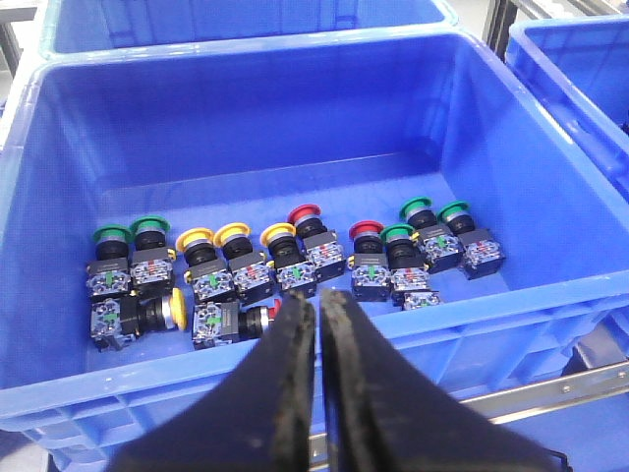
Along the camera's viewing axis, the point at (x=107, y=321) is 40.6 cm out.
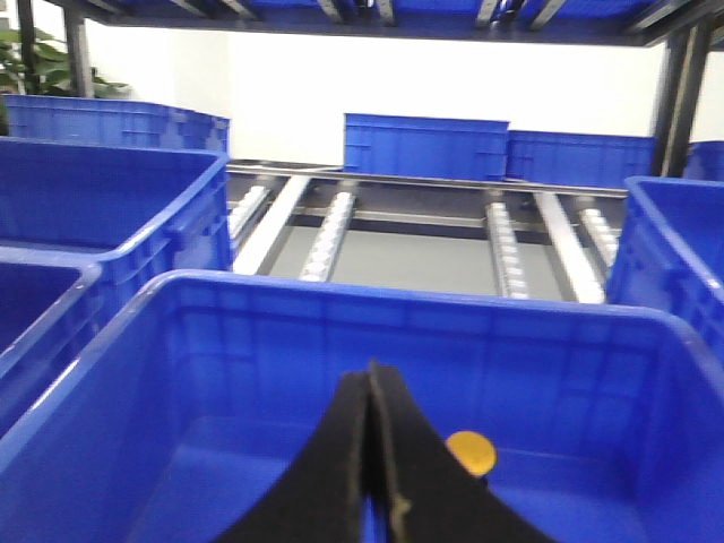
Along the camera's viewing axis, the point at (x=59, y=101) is 148.0 cm out.
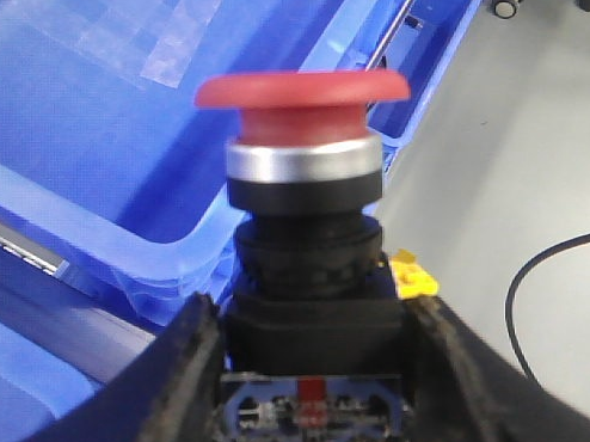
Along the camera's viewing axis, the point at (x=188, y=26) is 48.4 cm out.
